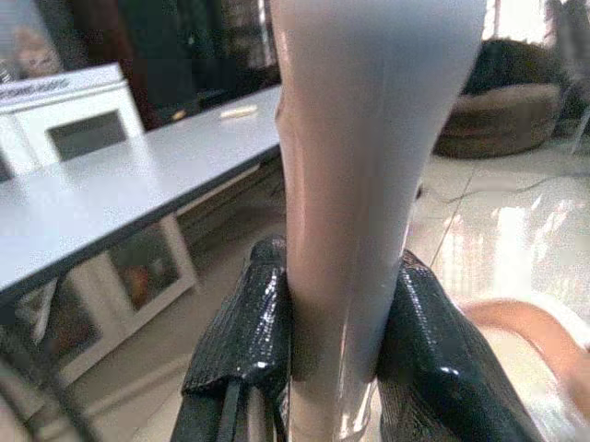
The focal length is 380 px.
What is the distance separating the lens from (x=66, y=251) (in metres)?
0.450

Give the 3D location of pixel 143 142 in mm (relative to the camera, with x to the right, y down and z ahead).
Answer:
(-415, -209, 1003)

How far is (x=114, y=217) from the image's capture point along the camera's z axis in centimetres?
52.7

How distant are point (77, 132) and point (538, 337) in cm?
109.8

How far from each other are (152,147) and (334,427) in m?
0.933

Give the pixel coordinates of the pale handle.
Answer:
[359,185]

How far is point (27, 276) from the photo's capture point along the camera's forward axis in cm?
41.3

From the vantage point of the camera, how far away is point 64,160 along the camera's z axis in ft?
3.191

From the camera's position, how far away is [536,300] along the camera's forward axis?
19.92 inches

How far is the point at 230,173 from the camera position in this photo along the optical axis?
0.647 metres

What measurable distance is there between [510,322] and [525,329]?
19mm

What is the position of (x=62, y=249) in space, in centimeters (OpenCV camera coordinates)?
(-29.0, 3.5, 46.0)

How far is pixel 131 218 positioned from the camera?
514mm

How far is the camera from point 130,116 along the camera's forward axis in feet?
3.630

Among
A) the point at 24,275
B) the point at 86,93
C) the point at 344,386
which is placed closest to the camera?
the point at 344,386

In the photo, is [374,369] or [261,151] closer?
[374,369]

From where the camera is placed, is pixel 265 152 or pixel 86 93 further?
pixel 86 93
